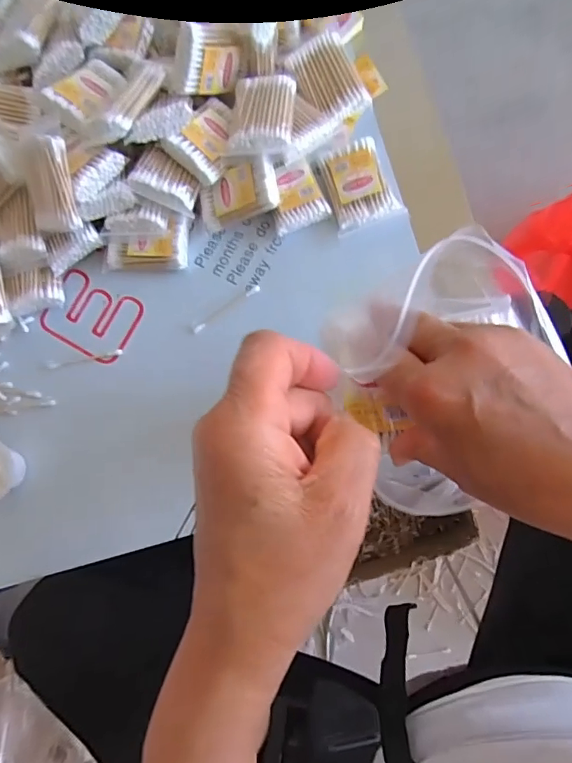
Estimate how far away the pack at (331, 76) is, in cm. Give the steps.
Edges: (304, 41), (349, 116)
True size ≈ 8.2 cm
Apparent size = sqrt((349 - 304)^2 + (116 - 41)^2) = 87 px
Focal length ≈ 490 px
Distance = focal length * true size / apparent size = 490 * 8.2 / 87 = 46.2 cm
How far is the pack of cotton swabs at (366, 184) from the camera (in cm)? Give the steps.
Edges: (345, 145), (375, 221)
True size ≈ 7.6 cm
Apparent size = sqrt((375 - 345)^2 + (221 - 145)^2) = 82 px
Distance = focal length * true size / apparent size = 490 * 7.6 / 82 = 45.4 cm
